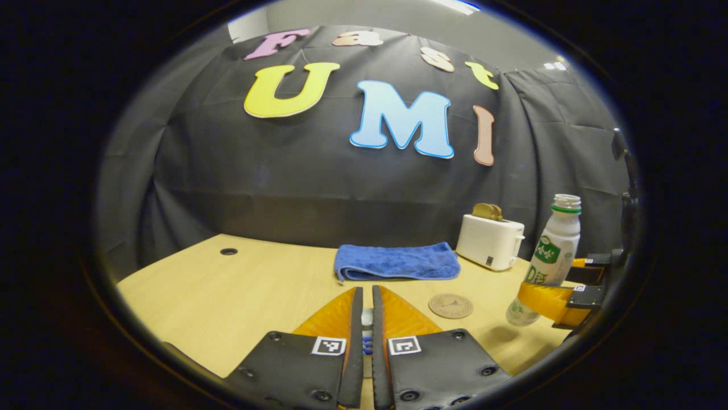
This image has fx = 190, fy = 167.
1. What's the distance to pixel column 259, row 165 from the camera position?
~54.5 cm
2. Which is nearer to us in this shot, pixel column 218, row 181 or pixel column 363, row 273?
Pixel column 363, row 273
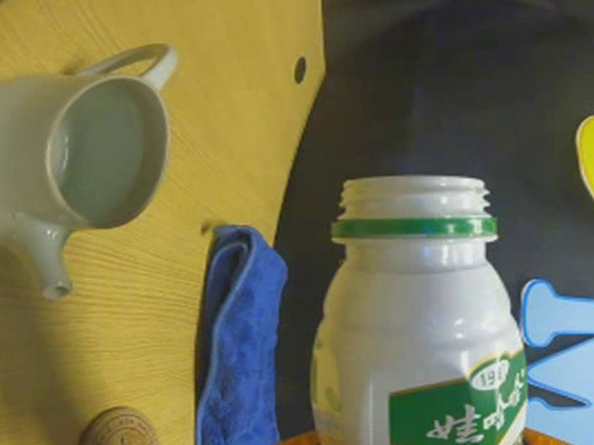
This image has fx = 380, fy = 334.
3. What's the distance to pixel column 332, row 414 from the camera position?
~9.0 cm
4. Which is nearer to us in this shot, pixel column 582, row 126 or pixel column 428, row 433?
Pixel column 428, row 433
